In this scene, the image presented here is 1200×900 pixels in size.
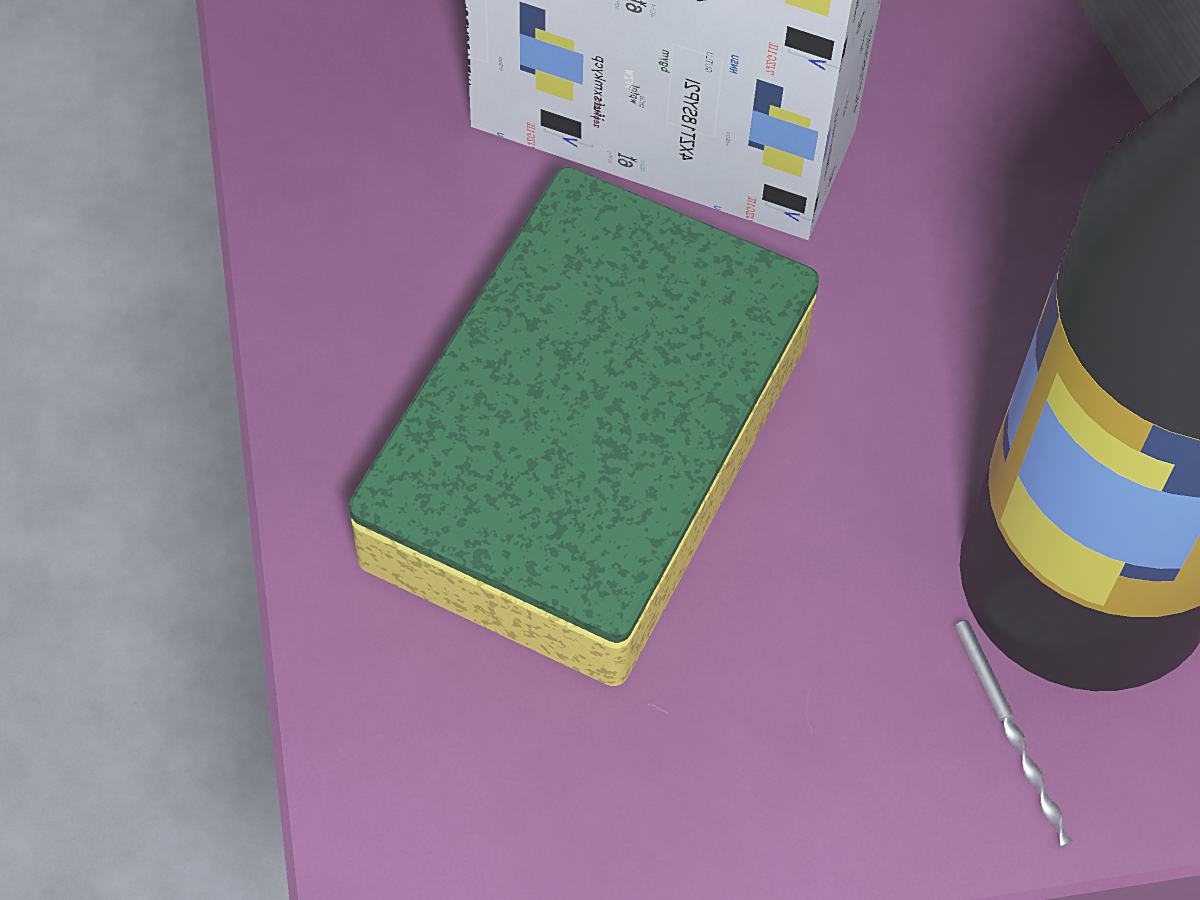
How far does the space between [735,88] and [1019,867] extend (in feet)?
0.624

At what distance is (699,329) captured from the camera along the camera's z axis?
528mm

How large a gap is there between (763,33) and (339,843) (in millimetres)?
204

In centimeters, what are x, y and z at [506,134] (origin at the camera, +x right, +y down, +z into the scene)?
(-2.4, -8.1, 58.8)

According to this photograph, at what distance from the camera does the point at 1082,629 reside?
49.4cm

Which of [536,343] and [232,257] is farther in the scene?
[232,257]

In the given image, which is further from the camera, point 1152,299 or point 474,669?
point 474,669

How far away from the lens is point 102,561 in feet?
4.152

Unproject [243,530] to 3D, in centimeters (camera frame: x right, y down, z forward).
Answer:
(-20.0, 4.5, 127.7)

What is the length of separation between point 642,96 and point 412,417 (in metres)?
0.102

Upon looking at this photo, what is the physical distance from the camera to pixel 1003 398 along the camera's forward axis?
55.6 centimetres

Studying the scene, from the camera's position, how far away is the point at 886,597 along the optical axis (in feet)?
1.736

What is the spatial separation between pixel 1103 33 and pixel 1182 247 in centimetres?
23.5

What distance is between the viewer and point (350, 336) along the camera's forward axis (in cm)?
56.0

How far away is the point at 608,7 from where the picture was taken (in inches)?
20.86

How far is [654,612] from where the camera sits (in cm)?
51.3
